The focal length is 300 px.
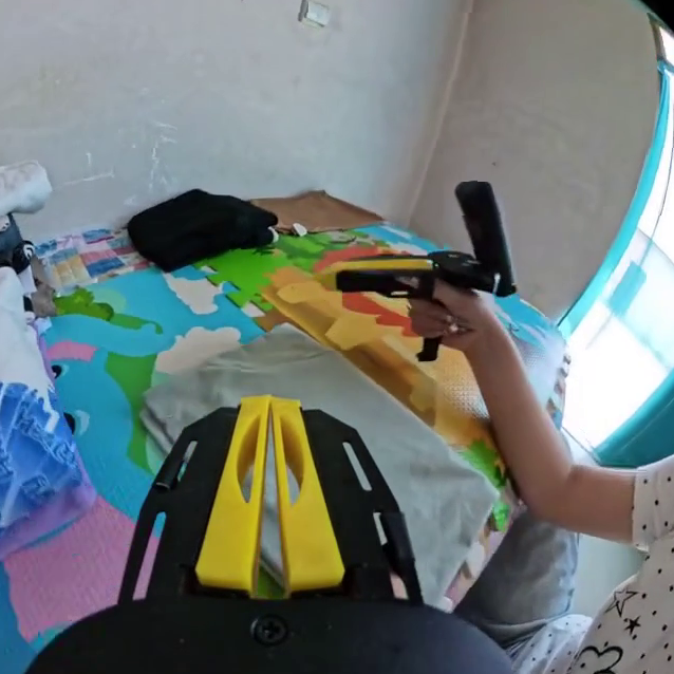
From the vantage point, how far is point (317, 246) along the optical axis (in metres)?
0.863

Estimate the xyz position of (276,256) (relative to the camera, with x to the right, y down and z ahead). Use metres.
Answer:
(-0.151, -0.214, 0.758)

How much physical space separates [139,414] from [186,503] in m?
0.335

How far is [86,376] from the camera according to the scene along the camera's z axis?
334 mm

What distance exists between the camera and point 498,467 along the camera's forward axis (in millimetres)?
402

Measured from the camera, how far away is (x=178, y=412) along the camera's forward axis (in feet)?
1.027

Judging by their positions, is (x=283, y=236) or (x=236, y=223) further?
(x=283, y=236)

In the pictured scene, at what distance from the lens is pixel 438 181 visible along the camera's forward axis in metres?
1.976

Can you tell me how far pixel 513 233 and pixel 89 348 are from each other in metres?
2.205

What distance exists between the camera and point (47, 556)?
143 millimetres

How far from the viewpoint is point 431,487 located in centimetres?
32.8

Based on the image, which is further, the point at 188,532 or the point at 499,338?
the point at 499,338

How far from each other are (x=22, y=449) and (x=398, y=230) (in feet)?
4.162

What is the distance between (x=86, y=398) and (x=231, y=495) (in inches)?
15.59

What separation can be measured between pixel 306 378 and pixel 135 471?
0.251 metres

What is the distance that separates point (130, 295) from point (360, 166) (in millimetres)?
1422

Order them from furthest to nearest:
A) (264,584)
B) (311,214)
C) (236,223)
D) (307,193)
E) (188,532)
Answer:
(307,193), (311,214), (236,223), (264,584), (188,532)

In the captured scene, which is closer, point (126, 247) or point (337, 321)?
point (337, 321)

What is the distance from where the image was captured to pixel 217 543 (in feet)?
0.181

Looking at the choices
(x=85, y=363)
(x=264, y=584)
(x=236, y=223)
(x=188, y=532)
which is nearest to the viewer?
(x=188, y=532)

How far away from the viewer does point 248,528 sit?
2.39 inches

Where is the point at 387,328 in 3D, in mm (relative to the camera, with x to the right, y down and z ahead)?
(101, -19, 601)

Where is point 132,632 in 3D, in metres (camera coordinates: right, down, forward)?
(-0.035, 0.053, 0.027)
